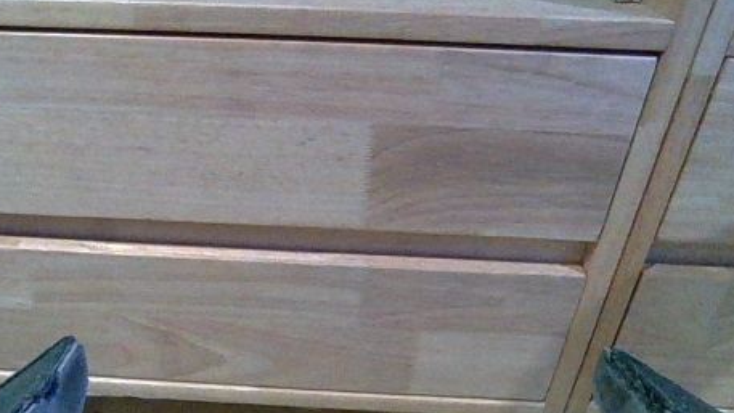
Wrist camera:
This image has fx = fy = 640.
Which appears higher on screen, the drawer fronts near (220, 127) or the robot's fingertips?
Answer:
In the picture, the drawer fronts near (220, 127) appears higher than the robot's fingertips.
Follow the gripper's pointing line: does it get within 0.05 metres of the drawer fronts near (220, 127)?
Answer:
No.
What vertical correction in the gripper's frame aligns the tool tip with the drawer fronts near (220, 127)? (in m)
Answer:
The up/down move of the end effector in its own frame that lines it up with the drawer fronts near (220, 127) is 0.080 metres down.
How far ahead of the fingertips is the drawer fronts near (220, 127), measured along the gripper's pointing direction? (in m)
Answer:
Moving straight along its axis, the tool tip reaches the level of the drawer fronts near (220, 127) after 0.316 metres.
